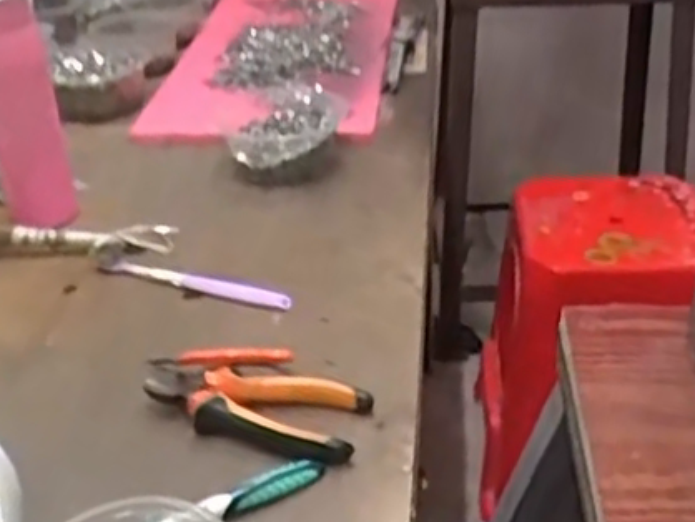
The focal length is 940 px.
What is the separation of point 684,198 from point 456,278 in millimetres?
663

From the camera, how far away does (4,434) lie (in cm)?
66.7

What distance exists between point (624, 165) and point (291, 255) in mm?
1592

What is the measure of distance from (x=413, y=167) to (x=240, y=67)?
0.35 meters

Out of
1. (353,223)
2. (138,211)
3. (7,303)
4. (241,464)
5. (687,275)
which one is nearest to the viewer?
(241,464)

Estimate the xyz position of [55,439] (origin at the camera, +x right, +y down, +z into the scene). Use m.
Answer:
(-0.200, 0.123, 0.655)

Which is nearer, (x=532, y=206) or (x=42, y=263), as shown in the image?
(x=42, y=263)

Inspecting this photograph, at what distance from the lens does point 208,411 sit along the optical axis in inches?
24.36

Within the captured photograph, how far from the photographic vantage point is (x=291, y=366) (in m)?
0.68

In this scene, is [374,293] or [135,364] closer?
[135,364]

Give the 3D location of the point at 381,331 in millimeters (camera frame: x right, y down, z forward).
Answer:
(26, 54, 716)

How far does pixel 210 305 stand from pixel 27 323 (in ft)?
0.46

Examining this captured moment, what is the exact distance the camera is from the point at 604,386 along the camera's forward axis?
2.302ft

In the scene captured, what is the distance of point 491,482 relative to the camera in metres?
1.46

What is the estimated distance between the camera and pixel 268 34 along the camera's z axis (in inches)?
51.23

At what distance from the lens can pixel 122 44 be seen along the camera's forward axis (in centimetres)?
116.0

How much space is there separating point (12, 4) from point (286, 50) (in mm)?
479

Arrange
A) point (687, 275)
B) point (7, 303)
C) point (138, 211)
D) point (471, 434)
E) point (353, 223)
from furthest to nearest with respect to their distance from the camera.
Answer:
1. point (471, 434)
2. point (687, 275)
3. point (138, 211)
4. point (353, 223)
5. point (7, 303)

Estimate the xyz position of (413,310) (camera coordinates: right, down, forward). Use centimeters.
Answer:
(5.2, 3.9, 73.9)

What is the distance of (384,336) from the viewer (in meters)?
0.71

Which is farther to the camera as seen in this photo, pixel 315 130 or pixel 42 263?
pixel 315 130

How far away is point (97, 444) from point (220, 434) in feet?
0.30

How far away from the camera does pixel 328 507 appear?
1.878ft
